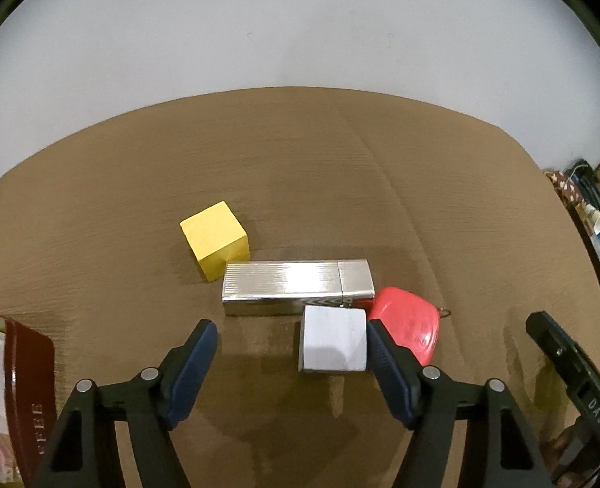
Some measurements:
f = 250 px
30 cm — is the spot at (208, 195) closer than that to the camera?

Yes.

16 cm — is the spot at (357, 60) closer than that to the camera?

No.

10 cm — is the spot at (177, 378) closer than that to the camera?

Yes.

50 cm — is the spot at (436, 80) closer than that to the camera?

Yes.

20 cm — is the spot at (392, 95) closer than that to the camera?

No.

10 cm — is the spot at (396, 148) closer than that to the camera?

No.

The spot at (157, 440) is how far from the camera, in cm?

The depth is 4 cm.

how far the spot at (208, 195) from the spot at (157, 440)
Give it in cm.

Just about 17 cm.

